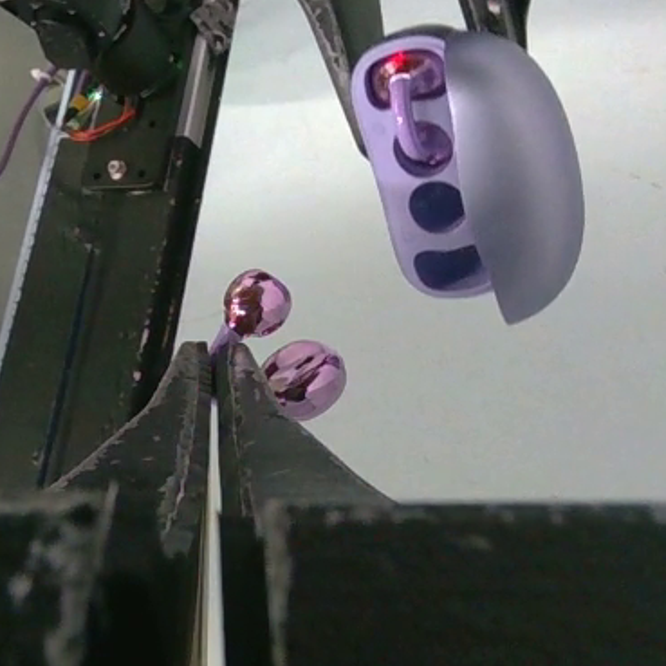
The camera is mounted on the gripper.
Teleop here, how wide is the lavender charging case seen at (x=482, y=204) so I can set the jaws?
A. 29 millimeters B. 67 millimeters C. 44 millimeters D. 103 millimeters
C
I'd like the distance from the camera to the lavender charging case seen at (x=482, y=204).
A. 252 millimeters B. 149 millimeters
B
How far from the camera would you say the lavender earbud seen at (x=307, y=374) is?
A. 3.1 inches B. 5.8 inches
B
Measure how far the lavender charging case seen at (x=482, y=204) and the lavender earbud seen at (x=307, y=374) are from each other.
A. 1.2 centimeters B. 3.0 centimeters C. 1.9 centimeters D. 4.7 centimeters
D
